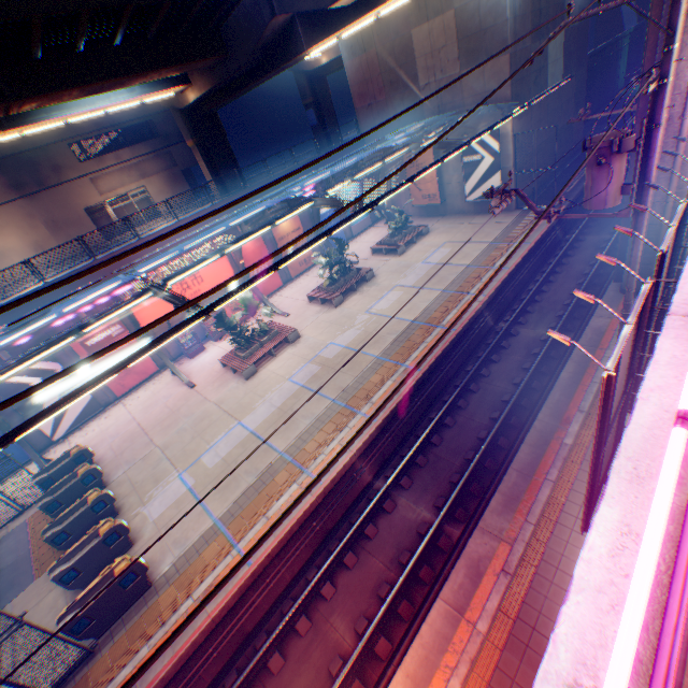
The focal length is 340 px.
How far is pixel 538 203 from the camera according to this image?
24.4 m

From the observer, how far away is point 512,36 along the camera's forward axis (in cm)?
1958

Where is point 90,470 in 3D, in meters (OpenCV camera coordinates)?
(-10.31, 5.15, 14.02)

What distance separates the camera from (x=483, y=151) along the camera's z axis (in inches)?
896

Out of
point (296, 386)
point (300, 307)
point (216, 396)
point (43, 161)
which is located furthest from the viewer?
point (43, 161)

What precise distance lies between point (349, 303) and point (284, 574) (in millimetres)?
14365

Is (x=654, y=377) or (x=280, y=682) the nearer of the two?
(x=654, y=377)

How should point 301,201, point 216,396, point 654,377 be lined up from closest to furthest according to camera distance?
point 654,377, point 301,201, point 216,396

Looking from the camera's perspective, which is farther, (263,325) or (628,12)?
(628,12)

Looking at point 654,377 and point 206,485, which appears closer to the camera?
point 654,377

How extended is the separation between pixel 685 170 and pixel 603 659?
586 inches

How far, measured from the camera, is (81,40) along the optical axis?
48.1 feet

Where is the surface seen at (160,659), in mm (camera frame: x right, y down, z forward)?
(-4683, 8061, 8789)

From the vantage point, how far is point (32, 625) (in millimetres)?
8219

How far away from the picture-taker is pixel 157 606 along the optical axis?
9875 mm

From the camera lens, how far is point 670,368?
3795 mm

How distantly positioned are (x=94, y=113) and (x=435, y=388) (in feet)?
84.4

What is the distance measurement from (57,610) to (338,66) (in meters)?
41.3

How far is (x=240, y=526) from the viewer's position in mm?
11133

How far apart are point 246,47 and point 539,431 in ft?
76.8

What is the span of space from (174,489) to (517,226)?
2413cm

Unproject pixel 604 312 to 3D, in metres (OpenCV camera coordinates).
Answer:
(10.45, -1.27, 13.79)

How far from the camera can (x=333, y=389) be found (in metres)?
15.1
